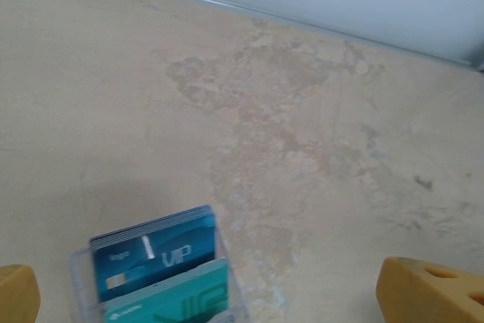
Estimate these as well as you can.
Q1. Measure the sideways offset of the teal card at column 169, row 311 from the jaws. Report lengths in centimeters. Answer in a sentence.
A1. The left/right displacement of the teal card at column 169, row 311 relative to the tool tip is 2.2 centimetres to the left.

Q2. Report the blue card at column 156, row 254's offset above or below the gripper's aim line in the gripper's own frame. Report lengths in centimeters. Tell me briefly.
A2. It's 8.9 centimetres down in the gripper's frame.

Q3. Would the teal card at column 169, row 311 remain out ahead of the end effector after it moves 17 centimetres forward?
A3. No

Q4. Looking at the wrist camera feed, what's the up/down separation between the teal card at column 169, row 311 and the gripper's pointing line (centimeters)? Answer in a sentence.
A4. From the hand camera's perspective, the teal card at column 169, row 311 is offset from the gripper centerline by 11.9 centimetres down.

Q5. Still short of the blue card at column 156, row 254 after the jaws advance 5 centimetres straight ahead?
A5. Yes

